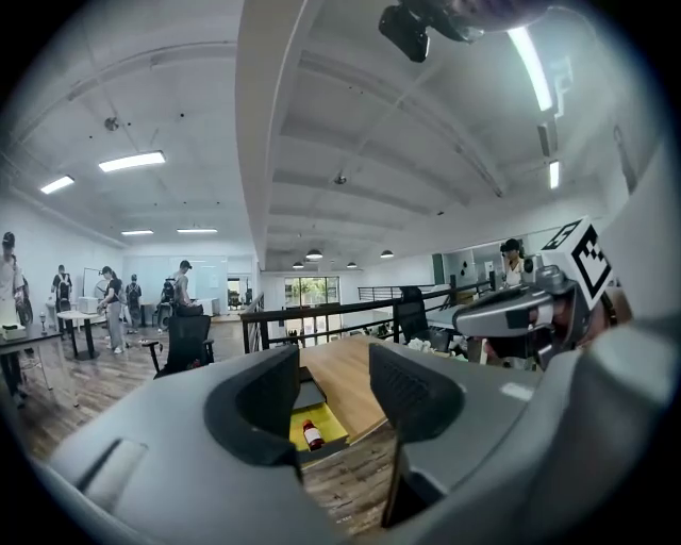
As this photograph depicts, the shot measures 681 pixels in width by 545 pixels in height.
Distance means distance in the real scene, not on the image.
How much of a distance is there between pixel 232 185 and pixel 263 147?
11.280ft

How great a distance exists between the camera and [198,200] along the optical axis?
341.9 centimetres

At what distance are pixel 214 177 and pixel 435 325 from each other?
496.3 centimetres

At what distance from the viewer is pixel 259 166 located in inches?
42.63

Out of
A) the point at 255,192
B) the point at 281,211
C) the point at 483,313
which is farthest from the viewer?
the point at 281,211

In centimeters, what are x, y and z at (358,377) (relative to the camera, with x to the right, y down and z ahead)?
(9.1, 52.2, 69.6)

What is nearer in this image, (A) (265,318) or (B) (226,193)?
(A) (265,318)

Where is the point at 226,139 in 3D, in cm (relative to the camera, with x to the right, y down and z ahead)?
(-200.1, -231.5, 199.7)

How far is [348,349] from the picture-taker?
1.056 m

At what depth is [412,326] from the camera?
149.4cm

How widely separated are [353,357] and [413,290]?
1.042m

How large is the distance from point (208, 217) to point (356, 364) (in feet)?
20.371

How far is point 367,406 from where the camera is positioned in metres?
0.486

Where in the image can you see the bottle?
(313, 434)

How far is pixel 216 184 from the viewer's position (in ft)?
10.075

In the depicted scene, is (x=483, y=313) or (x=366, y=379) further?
(x=366, y=379)

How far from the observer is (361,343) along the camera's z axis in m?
1.168

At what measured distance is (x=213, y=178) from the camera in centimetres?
283.9
